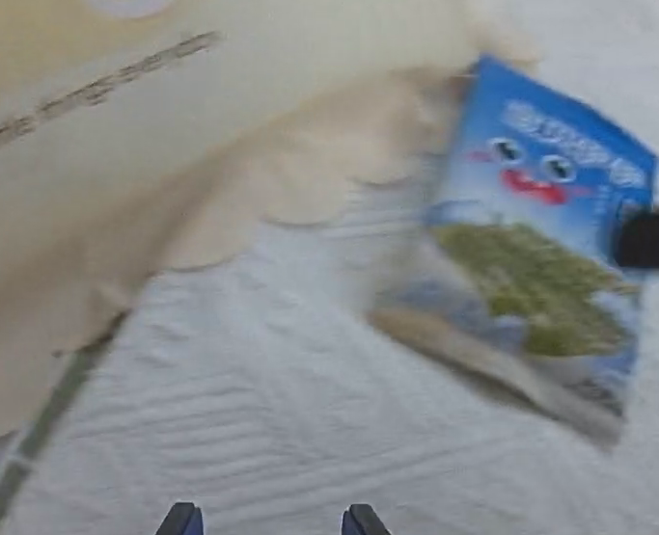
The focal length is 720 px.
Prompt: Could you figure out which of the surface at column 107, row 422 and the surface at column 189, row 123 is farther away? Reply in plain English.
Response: Between the surface at column 107, row 422 and the surface at column 189, row 123, the object deeper in the scene is the surface at column 189, row 123.

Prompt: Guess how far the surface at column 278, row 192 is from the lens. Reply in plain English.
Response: The camera sees the surface at column 278, row 192 at a depth of 239 mm.

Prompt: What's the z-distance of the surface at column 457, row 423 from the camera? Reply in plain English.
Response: The surface at column 457, row 423 sits 211 mm from the camera.

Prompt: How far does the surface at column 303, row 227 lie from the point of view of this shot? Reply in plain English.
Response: Looking through the camera, the surface at column 303, row 227 is about 236 mm away.

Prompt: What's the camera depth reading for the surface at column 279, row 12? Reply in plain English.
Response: The surface at column 279, row 12 appears at a camera distance of 225 mm.

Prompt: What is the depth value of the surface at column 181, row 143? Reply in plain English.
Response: In this image, the depth of the surface at column 181, row 143 is roughly 215 mm.

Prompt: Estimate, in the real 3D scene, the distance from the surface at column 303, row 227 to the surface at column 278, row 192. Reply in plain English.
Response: The real-world distance between the surface at column 303, row 227 and the surface at column 278, row 192 is approximately 15 mm.

